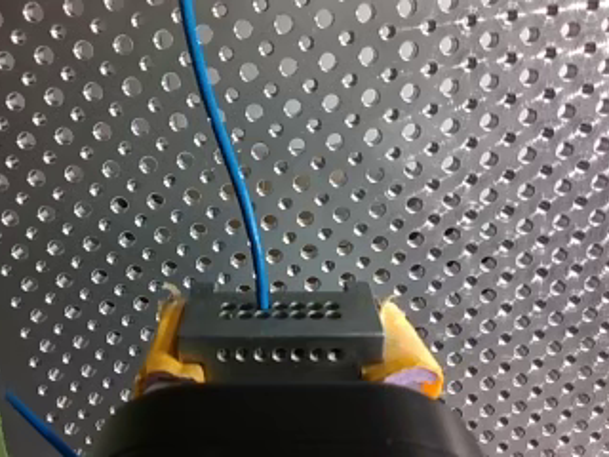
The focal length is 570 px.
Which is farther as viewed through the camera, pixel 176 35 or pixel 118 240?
pixel 118 240

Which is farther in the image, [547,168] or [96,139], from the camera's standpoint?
[547,168]

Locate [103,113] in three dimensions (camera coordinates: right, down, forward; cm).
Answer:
(-10.3, -5.9, 29.1)

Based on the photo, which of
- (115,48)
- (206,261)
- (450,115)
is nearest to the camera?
(115,48)

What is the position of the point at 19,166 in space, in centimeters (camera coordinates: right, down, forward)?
(-15.0, -3.3, 29.7)

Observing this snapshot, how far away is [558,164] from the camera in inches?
12.54

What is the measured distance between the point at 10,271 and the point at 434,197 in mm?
242

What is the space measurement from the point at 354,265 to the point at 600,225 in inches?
5.42

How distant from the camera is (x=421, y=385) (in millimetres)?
116

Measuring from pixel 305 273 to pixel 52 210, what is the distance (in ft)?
0.474

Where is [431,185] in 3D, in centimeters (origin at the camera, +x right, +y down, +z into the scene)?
(6.9, -2.3, 32.0)

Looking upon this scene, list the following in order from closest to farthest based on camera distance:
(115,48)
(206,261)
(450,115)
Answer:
1. (115,48)
2. (450,115)
3. (206,261)

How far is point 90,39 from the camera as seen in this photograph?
0.918ft

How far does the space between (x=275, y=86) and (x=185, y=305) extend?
0.638 feet

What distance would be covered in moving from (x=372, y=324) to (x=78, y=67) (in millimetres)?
232

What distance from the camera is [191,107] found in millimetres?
294

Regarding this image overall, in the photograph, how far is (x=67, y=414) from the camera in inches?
13.68

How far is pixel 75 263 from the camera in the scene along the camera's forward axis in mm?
318

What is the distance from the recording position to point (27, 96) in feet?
0.938

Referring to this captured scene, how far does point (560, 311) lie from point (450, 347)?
0.220 ft

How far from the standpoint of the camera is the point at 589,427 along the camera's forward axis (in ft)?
1.238

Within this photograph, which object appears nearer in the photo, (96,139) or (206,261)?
(96,139)

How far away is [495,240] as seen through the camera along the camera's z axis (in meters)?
0.331
